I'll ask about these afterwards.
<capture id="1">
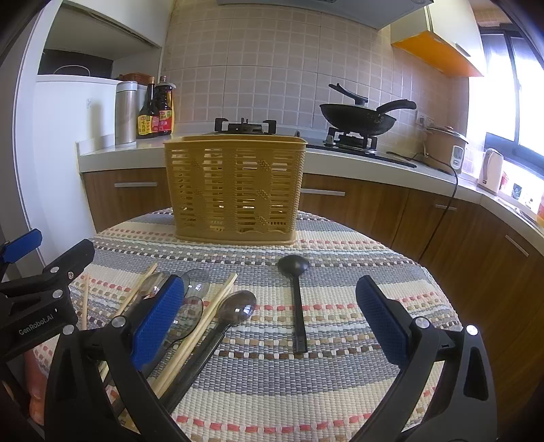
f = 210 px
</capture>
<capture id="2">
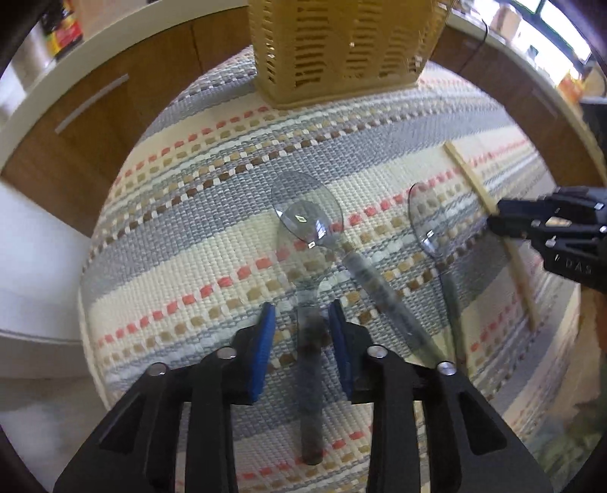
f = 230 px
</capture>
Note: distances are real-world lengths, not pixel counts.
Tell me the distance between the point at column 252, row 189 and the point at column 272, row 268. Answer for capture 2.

I get 2.2 inches.

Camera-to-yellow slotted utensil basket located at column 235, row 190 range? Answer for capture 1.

The camera is 10.2 inches from the yellow slotted utensil basket located at column 235, row 190.

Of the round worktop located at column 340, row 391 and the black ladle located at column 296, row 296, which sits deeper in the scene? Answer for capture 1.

I'd go with the black ladle.

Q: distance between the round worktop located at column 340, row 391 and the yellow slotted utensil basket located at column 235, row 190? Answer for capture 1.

Straight line: 9.7 inches.

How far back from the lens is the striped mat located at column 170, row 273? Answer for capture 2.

Approximately 5.2 inches.

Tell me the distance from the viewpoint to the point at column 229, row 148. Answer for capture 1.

Around 9.1 inches.

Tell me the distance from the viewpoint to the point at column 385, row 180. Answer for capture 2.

Estimated at 6.2 inches.

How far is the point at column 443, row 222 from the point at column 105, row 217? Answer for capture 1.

Roughly 45.1 inches.

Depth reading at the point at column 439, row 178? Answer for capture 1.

I'd estimate 19.0 inches.

